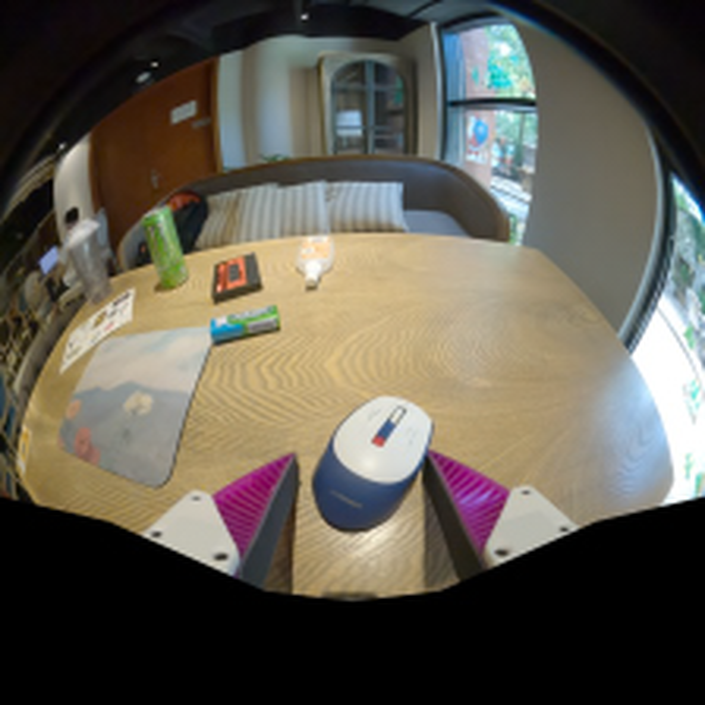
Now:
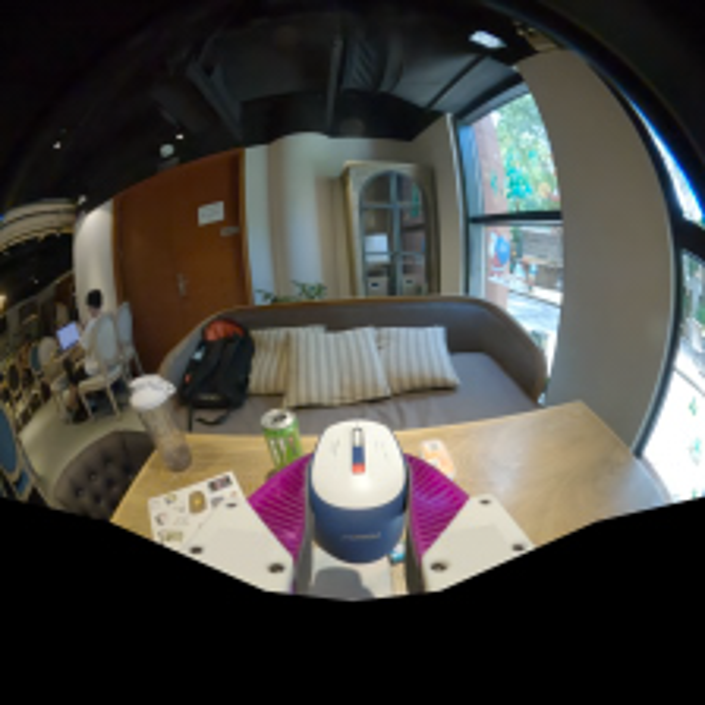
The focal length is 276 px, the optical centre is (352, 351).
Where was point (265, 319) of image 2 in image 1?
[222, 185]
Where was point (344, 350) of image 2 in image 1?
[290, 202]
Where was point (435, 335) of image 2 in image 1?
[390, 189]
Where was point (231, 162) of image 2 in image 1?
[205, 68]
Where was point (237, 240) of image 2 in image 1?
[209, 130]
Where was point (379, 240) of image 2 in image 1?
[351, 116]
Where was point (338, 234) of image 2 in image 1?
[311, 113]
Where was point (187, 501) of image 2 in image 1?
[94, 321]
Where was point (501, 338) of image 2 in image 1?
[463, 199]
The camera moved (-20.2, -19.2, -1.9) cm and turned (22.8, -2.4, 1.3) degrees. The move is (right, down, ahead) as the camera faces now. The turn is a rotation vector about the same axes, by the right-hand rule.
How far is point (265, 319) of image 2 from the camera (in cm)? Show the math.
Match in image 1: (222, 185)
Lens distortion: too large to triangulate
Depth by eye ≈ 152.9 cm
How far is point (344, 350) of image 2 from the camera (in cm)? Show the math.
Match in image 1: (290, 202)
Lens distortion: too large to triangulate
Depth by eye ≈ 129.4 cm
